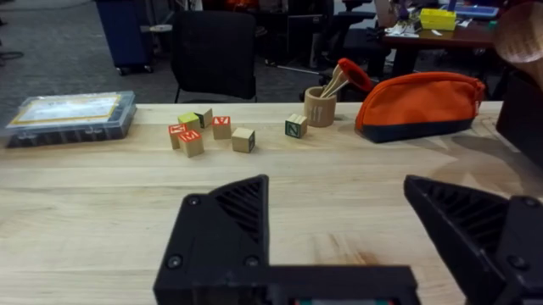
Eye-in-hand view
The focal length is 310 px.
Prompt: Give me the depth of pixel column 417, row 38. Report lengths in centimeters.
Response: I'd say 144.7 cm.

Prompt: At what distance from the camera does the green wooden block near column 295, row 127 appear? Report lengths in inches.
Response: Somewhere near 21.3 in.

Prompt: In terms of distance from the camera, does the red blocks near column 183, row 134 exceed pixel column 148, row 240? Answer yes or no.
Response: yes

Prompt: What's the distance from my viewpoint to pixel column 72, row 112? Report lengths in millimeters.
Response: Roughly 561 mm from the viewpoint.

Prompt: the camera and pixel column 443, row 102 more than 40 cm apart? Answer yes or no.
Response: yes

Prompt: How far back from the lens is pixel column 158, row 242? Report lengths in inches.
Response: Close to 14.3 in.

